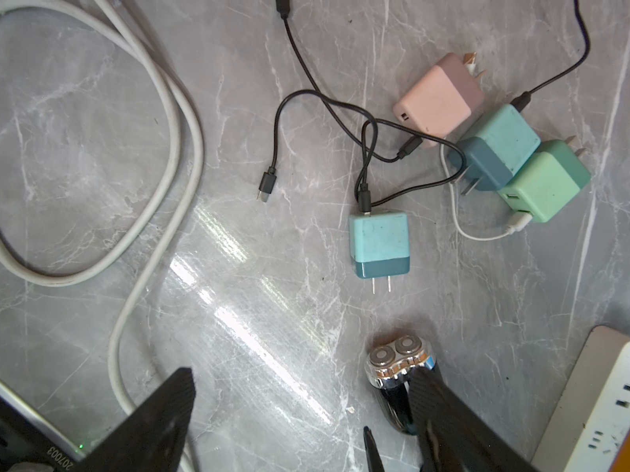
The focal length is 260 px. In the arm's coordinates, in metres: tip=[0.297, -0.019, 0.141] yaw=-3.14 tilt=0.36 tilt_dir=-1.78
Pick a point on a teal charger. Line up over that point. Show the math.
Teal charger: pixel (379, 233)
Going straight down, the gripper lands at: (292, 276)
Offset right in the image ≈ 0.063 m
Offset up in the image ≈ 0.037 m
Image right, in the arm's axes = (cos(yaw), sin(yaw)) = (cos(-3.14), sin(-3.14)) = (-1.000, -0.002)
Image up, in the arm's axes = (-sin(yaw), cos(yaw)) = (0.002, -1.000)
Move = offset right · image right + offset up · image up = 0.063 · (-1.000, -0.002) + 0.037 · (0.002, -1.000) = (-0.063, -0.037) m
Goal = tip + move = (0.297, -0.019) + (-0.063, -0.037) = (0.234, -0.056) m
Length of the move = √((-0.063)² + (-0.037)²) = 0.073 m
Lined up already (within 0.02 m)? 0.073 ≥ 0.02, so no
